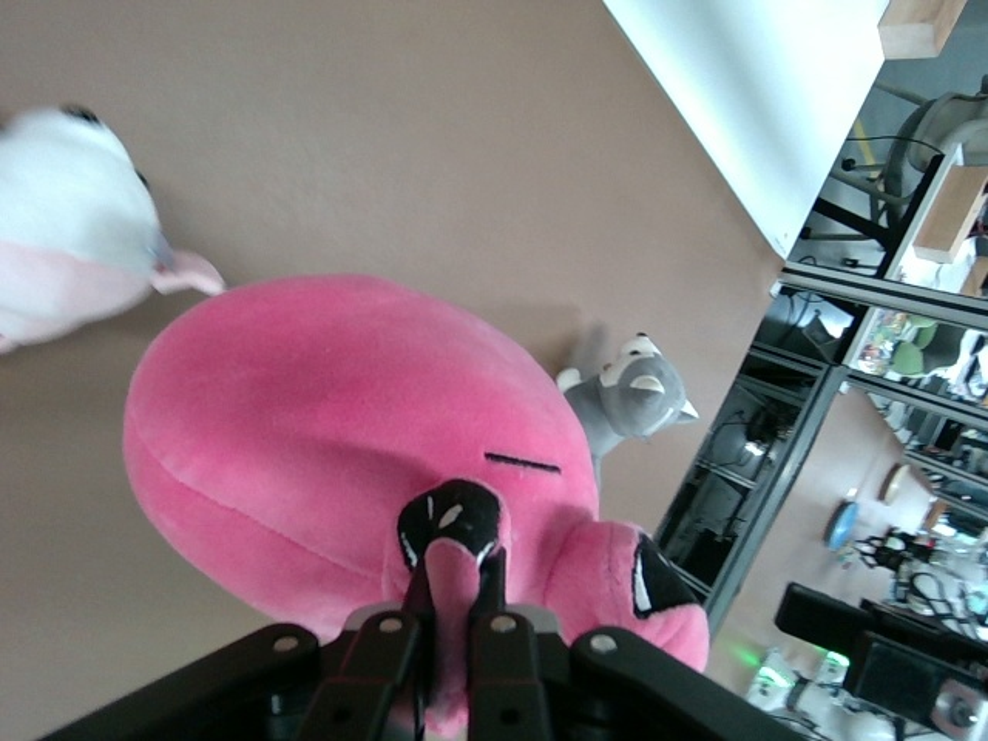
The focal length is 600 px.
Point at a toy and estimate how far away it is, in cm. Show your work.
Location: (84, 247)
Endpoints: (52, 108), (111, 314)
Span in pixels = sqrt((111 - 52)^2 + (314 - 108)^2) = 214 px
Physical span ≈ 10.7 cm
Depth = focal length * physical span / span in pixels = 600 * 10.7 / 214 = 30.0 cm
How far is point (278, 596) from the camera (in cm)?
17.6
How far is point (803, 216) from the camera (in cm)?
117.4
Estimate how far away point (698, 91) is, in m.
0.836
